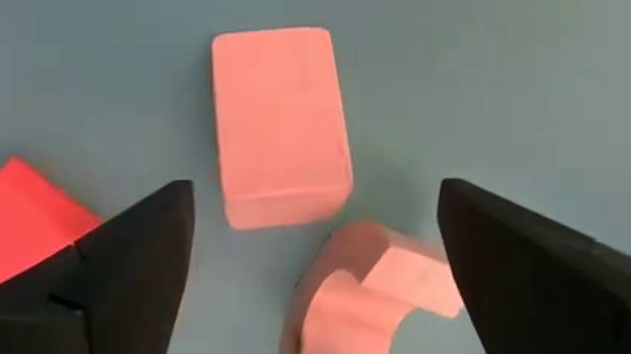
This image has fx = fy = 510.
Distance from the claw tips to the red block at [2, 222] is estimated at 8.6 centimeters.
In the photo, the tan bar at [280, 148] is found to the left of the gripper.
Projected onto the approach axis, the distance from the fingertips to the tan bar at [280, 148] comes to 1.7 centimeters.
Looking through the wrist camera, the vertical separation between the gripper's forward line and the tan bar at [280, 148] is 0.7 centimeters up.
